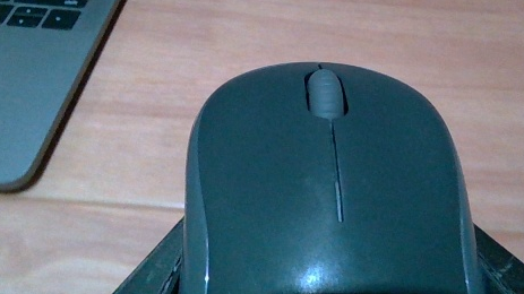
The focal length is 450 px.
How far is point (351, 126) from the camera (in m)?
0.088
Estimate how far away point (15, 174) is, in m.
0.176
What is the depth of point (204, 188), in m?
0.081
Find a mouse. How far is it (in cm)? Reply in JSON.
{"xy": [331, 273], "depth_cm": 6.9}
